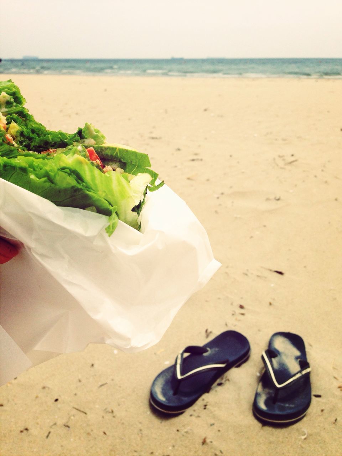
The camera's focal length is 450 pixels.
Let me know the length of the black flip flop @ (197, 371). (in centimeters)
Estimated 25.0 cm.

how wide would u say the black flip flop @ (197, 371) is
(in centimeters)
The black flip flop @ (197, 371): about 10.1 cm.

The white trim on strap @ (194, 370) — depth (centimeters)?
96.1 cm or so.

